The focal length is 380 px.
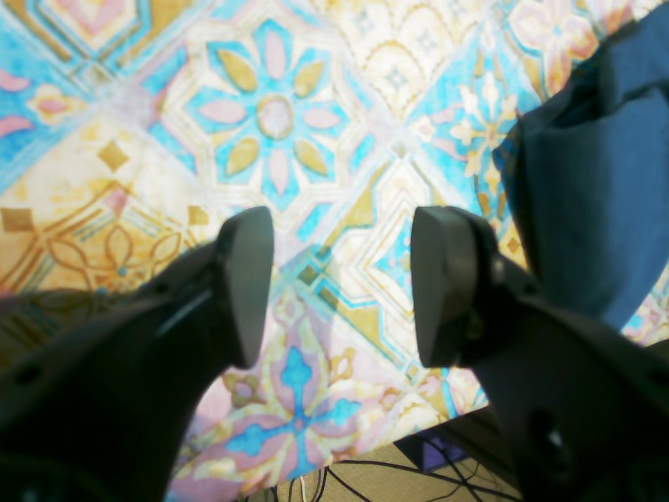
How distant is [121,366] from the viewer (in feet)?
0.218

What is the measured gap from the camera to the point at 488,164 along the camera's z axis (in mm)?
208

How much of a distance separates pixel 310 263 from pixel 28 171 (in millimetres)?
101

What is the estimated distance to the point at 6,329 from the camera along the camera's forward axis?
0.409 ft

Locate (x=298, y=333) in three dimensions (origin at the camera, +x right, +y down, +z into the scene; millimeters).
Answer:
(-15, 36, 165)

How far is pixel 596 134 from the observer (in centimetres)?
19.1

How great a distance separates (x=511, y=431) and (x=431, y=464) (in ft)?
1.339

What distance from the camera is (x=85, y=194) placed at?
13.1cm

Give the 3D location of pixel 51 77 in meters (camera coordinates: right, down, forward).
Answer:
(-0.091, -0.056, 0.127)

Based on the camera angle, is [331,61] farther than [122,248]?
Yes

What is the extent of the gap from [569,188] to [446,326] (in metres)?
0.162

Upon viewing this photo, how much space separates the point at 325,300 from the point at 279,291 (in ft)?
0.072

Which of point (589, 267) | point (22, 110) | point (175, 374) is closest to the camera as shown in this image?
point (175, 374)

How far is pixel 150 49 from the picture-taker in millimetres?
138

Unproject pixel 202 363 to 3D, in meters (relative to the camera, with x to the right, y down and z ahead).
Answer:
(-0.030, 0.026, 0.088)

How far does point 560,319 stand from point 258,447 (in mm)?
137

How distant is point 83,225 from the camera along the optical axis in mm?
131

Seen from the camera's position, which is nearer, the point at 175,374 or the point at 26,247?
the point at 175,374

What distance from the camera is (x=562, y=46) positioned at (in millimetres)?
229

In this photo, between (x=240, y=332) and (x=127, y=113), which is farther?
(x=127, y=113)

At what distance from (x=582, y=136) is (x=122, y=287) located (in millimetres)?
225

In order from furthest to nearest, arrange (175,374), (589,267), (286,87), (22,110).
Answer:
(589,267) → (286,87) → (22,110) → (175,374)

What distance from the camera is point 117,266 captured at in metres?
0.136
